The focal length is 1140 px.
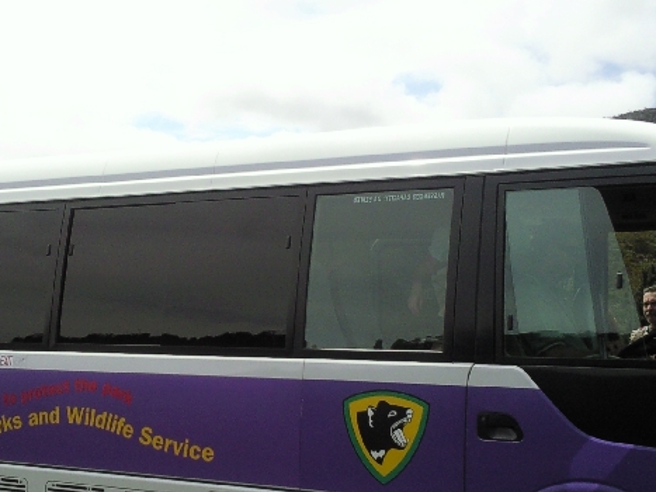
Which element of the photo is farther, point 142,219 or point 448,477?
point 142,219

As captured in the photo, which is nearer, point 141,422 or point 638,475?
point 638,475

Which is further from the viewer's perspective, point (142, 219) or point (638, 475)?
point (142, 219)

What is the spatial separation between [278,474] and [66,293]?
6.59 feet

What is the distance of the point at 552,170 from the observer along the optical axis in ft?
19.5

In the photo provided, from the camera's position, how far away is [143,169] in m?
7.29

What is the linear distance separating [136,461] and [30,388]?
0.98 metres

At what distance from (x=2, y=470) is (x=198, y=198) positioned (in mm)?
2256

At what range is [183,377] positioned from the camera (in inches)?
264

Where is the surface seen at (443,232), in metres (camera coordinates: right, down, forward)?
(0.61, -0.07, 6.16)

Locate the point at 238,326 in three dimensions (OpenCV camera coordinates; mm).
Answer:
(-528, 474, 6662)

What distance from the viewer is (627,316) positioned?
18.7 feet

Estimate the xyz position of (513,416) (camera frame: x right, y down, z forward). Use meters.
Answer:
(0.92, 0.85, 5.74)

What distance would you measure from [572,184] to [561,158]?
0.16 meters

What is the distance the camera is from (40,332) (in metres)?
7.34

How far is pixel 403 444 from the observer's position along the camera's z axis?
5.99 m

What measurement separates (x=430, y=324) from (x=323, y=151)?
1.27 m

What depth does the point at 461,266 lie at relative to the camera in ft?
19.9

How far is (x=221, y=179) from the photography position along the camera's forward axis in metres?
6.98

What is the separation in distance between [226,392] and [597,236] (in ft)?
7.38

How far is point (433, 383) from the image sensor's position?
595 centimetres
